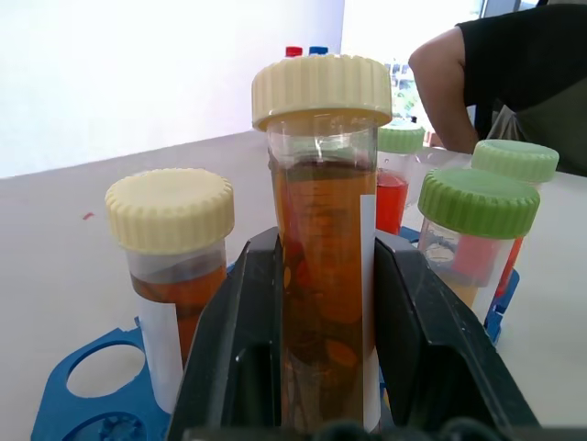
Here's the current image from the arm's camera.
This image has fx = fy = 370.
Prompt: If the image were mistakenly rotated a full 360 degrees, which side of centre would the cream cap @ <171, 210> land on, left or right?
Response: left

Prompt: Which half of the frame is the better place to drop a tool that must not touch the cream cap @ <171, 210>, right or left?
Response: right

